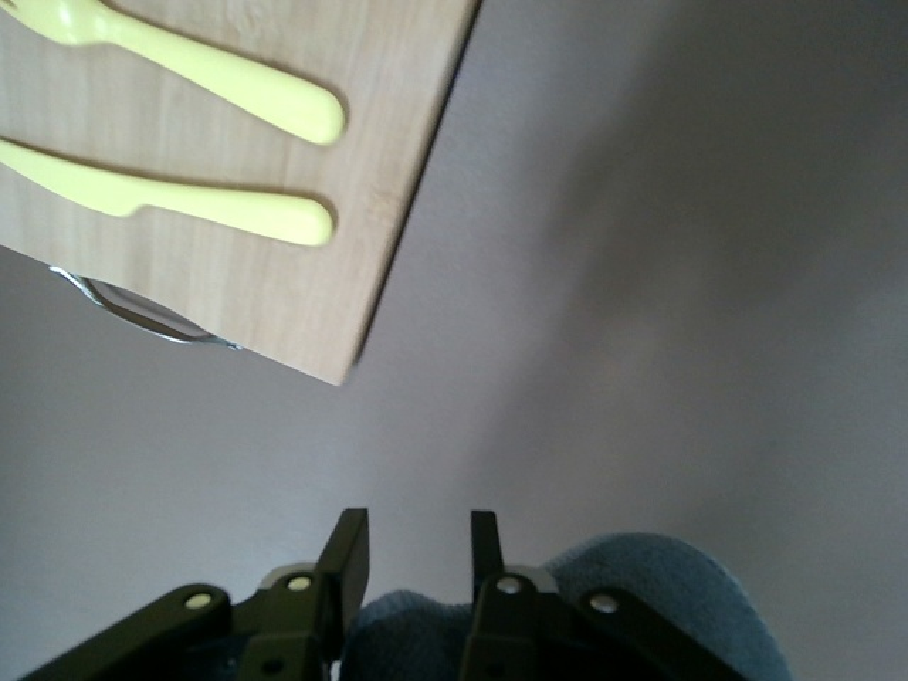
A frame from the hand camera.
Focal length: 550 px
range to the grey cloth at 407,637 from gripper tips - 0.05 meters.
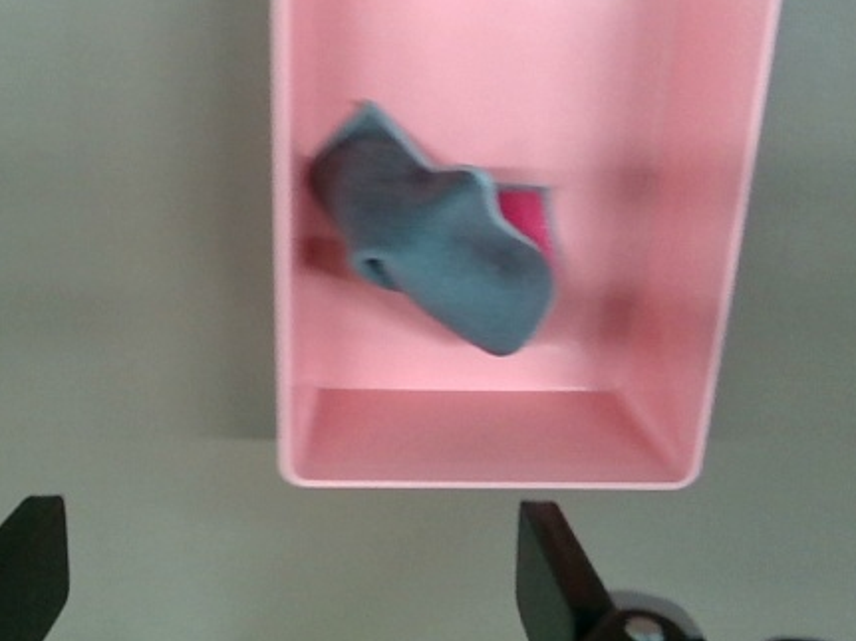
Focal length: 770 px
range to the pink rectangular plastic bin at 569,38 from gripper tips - 0.38 meters.
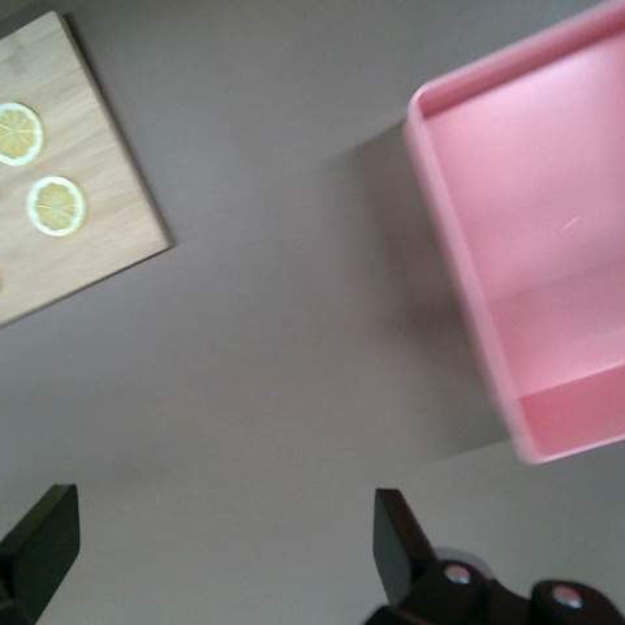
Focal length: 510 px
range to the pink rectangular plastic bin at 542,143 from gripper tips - 0.45 meters.
